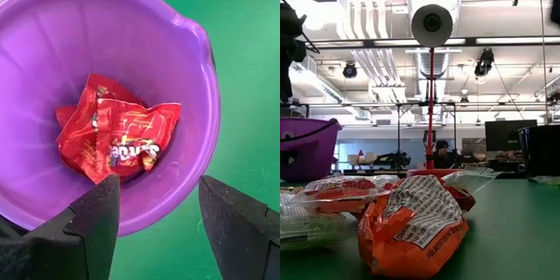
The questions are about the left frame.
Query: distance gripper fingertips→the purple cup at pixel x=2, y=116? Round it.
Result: It's 0.14m.
